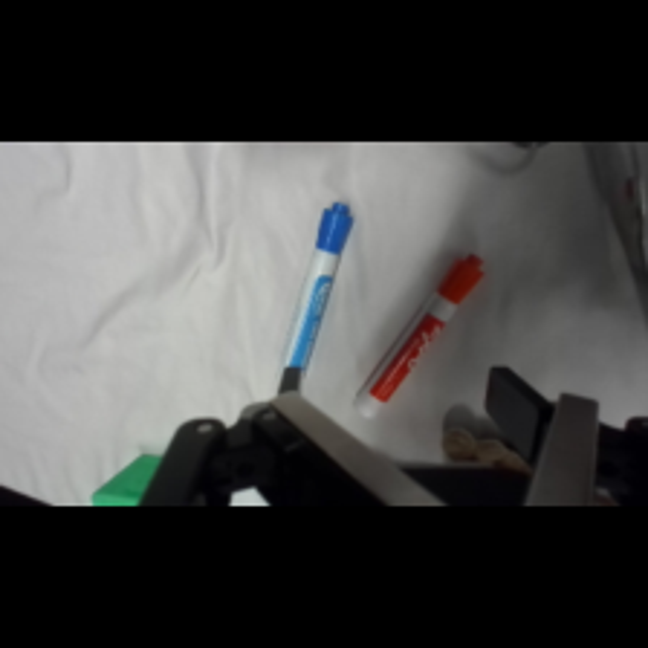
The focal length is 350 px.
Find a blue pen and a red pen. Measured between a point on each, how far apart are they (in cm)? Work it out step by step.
Blue pen: pixel (337, 227), depth: about 21.3 cm
Red pen: pixel (464, 279), depth: about 19.7 cm
Offset across the image: about 7.9 cm
Depth offset = 21.3 - 19.7 = 1.6 cm
Straight-line distance = sqrt(offset across the image^2 + depth offset^2) = sqrt(7.9^2 + 1.6^2) = 8.1 cm
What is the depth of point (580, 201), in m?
0.189
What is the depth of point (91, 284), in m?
0.274
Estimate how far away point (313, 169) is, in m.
0.215
